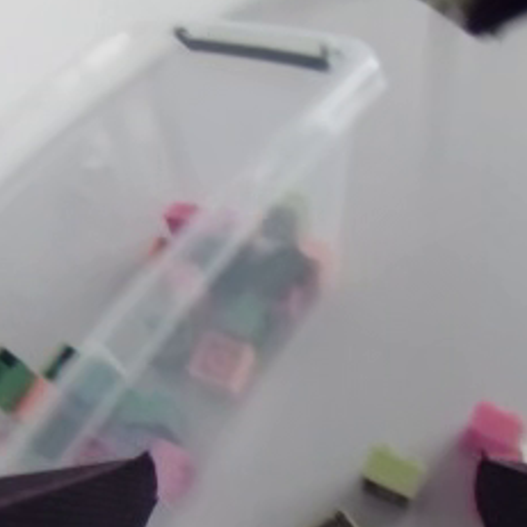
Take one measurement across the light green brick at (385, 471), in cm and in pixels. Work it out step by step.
True size: about 3.1 cm
Edge pixels: (365, 461), (416, 487)
Size in the image = sqrt((416 - 365)^2 + (487 - 461)^2) = 57 px
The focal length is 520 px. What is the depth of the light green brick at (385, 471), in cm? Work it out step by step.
Depth = focal length * true size / size in the image = 520 * 3.1 / 57 = 28.3 cm
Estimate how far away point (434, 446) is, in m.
0.31
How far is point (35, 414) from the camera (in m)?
0.14
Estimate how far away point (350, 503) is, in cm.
29.5
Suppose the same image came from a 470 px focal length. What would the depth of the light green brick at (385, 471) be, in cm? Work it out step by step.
Depth = focal length * true size / size in the image = 470 * 3.1 / 57 = 25.6 cm
